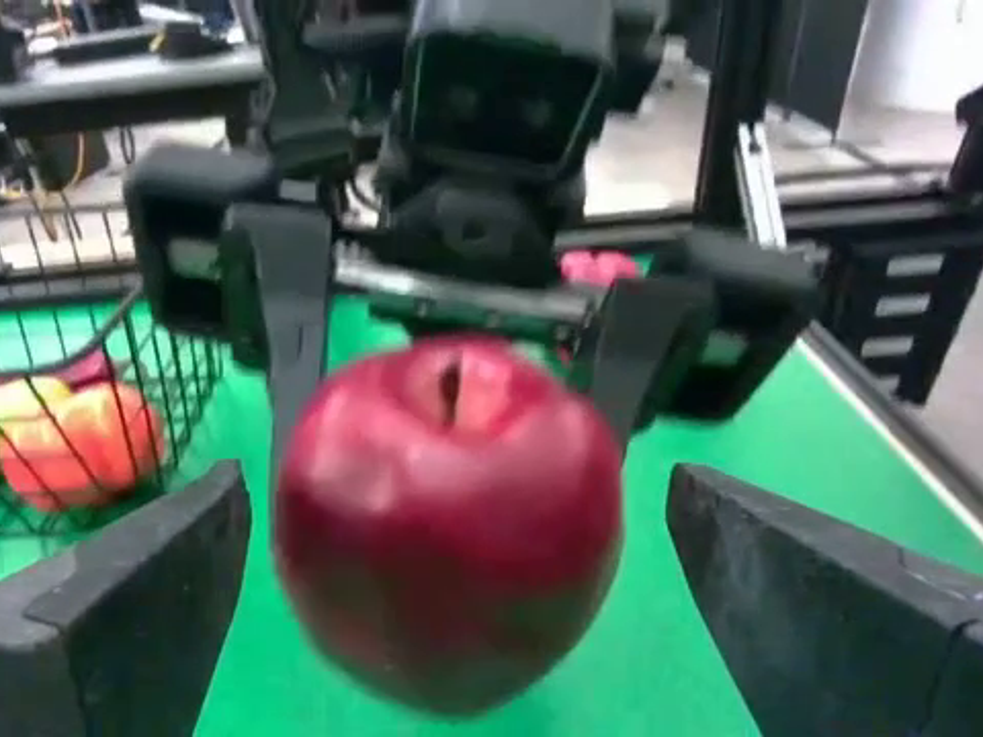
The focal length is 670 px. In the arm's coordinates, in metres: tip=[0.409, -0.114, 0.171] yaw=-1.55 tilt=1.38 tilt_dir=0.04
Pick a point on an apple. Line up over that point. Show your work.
Apple: pixel (447, 521)
Going straight down, the gripper lands at: (464, 490)
Offset right in the image: about -0.003 m
Offset up in the image: about -0.011 m
Image right, in the arm's axes = (cos(yaw), sin(yaw)) = (cos(-1.55), sin(-1.55)) = (0.021, -1.000)
Image up, in the arm's axes = (-sin(yaw), cos(yaw)) = (1.000, 0.021)
Move = offset right * image right + offset up * image up = -0.003 * (0.021, -1.000) + (-0.011) * (1.000, 0.021) = (-0.011, 0.003) m
Target = tip + move = (0.409, -0.114) + (-0.011, 0.003) = (0.398, -0.111) m
Length of the move = sqrt((-0.011)^2 + 0.003^2) = 0.011 m
Lined up already (within 0.02 m)? 0.011 < 0.02, so yes
